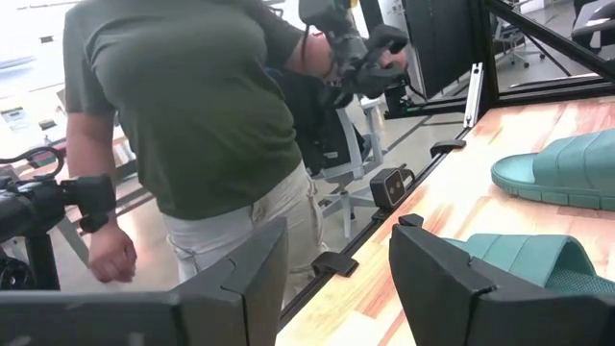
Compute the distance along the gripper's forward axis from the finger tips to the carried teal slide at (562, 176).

22.4 centimetres

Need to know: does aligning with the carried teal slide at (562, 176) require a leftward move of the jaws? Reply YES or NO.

NO

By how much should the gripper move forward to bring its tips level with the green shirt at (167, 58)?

38.7 centimetres

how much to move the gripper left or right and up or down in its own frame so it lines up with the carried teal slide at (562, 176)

right 27.3 centimetres and down 6.6 centimetres

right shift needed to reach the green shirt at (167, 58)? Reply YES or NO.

NO

